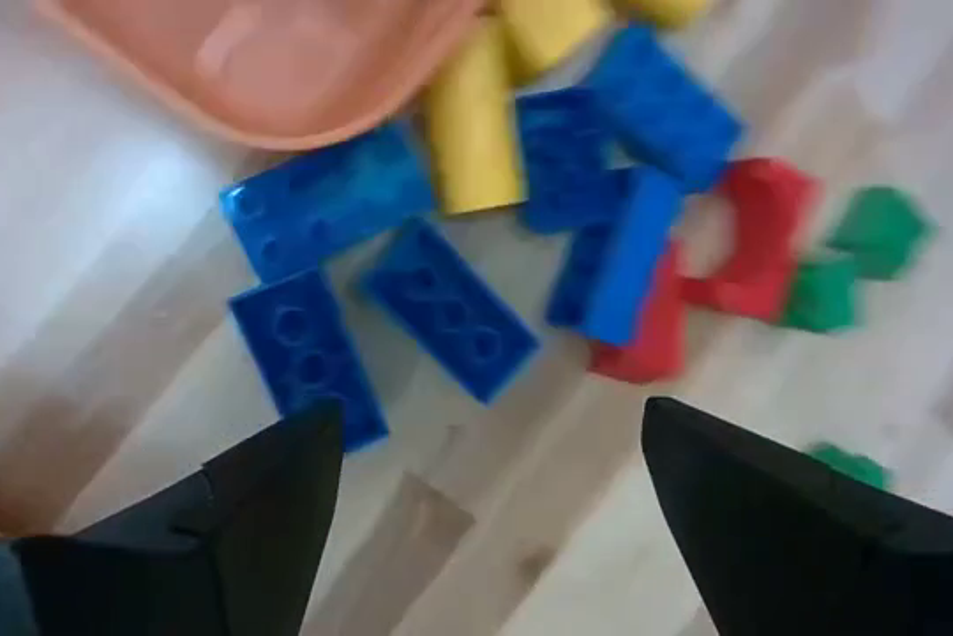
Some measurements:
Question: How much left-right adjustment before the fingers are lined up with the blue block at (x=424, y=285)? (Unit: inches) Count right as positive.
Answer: -0.6

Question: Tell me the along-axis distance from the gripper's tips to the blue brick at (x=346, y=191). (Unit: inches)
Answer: 3.5

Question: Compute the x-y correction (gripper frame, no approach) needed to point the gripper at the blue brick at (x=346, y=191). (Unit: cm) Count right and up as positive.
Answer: -3.9, 3.3

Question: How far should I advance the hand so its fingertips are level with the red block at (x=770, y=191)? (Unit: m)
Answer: 0.132

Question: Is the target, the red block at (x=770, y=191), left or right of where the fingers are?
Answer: right

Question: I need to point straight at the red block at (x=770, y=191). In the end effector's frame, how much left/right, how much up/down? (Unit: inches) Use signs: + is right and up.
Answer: 4.8, 1.1

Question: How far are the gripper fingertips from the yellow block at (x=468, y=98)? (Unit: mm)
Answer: 115

